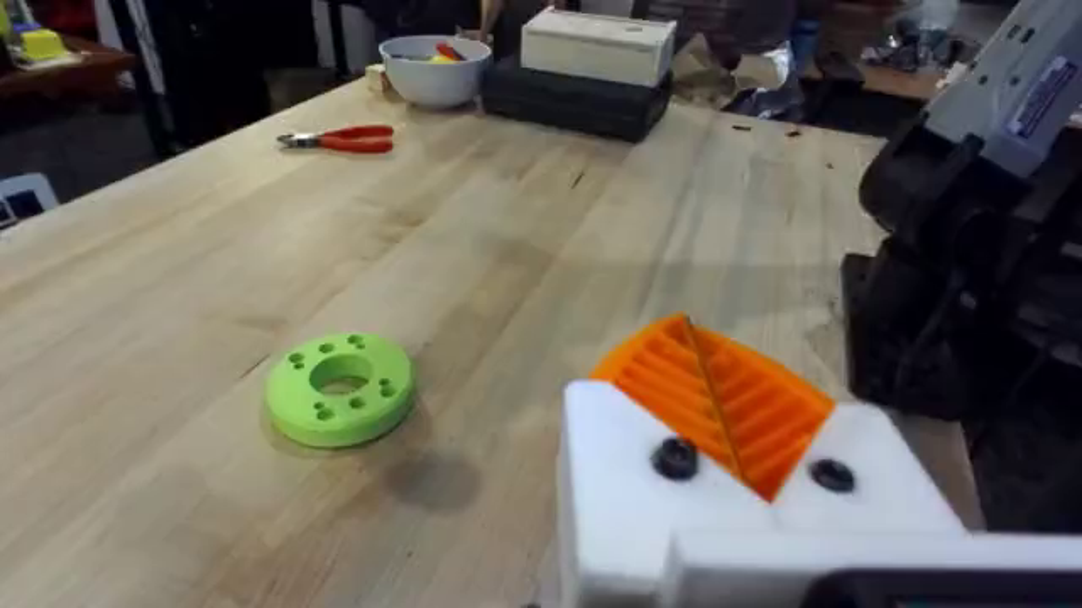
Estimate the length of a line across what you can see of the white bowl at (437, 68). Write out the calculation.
Real size ≈ 12.8 cm
Edges: (384, 68), (482, 75)
Size in pixels = √((482 - 384)² + (75 - 68)²) = 98 px
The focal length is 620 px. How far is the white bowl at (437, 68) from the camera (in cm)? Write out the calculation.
Distance from the camera = focal length · real size / size in pixels = 620 · 12.8 / 98 = 81.0 cm
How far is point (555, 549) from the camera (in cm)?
31.7
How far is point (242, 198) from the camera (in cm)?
61.1
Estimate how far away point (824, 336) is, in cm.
48.1
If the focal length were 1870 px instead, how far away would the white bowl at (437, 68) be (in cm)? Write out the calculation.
Distance from the camera = focal length · real size / size in pixels = 1870 · 12.8 / 98 = 244.2 cm
